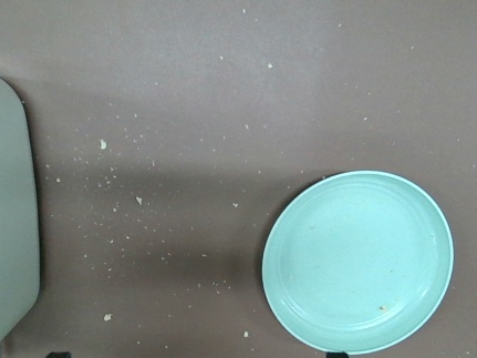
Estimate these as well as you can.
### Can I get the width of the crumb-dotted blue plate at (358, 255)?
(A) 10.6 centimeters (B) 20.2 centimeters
B

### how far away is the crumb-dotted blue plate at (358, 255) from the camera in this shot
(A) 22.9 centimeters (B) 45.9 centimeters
B

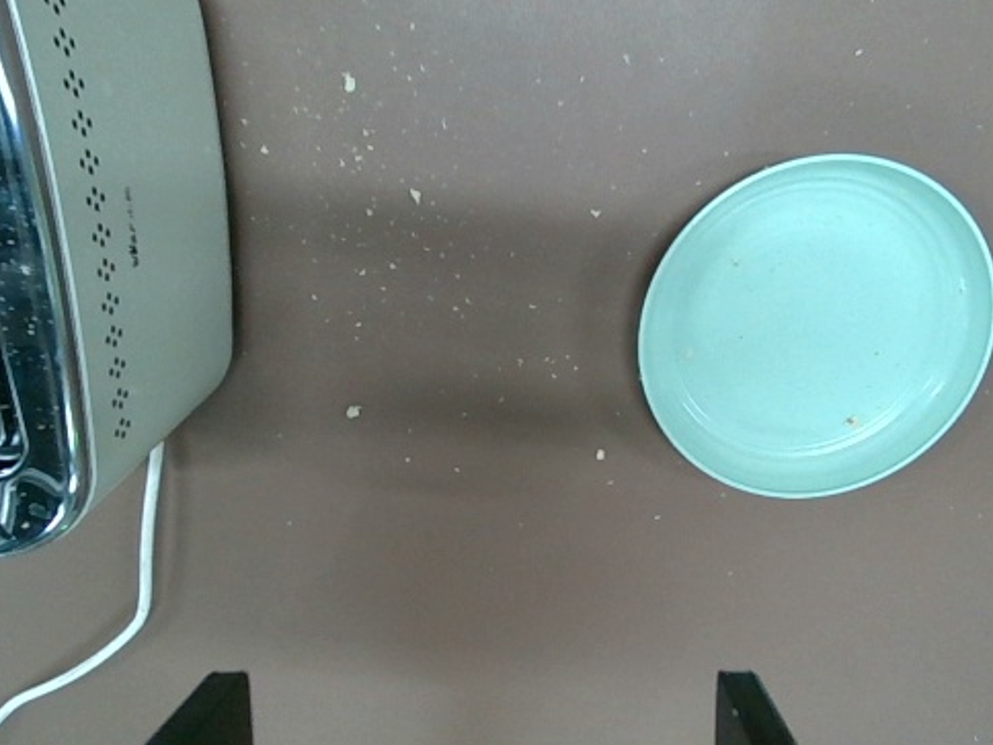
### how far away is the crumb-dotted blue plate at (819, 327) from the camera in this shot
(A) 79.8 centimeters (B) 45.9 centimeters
B

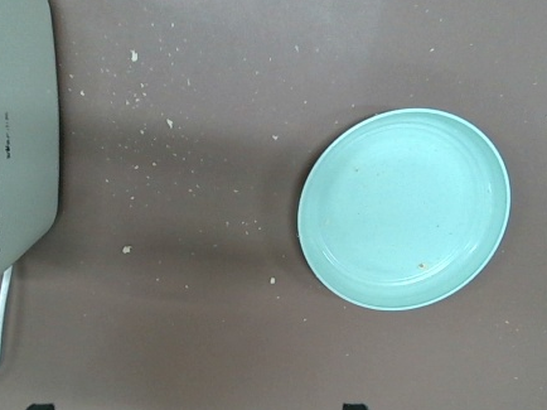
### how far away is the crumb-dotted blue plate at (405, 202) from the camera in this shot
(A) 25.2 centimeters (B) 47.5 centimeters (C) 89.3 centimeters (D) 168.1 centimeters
B

